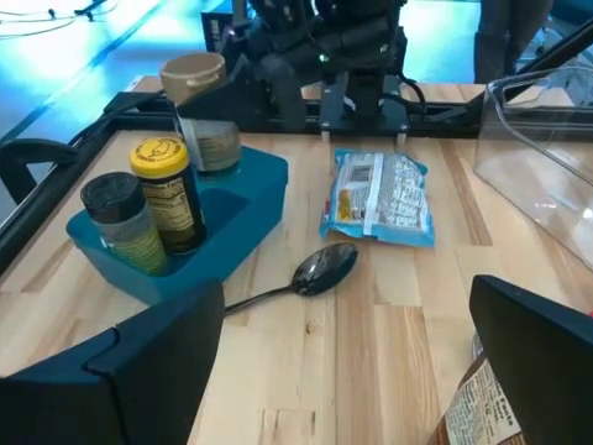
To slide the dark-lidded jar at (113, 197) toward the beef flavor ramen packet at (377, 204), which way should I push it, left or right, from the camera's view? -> Right.
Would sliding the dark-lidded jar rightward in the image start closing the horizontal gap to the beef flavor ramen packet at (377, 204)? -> Yes.
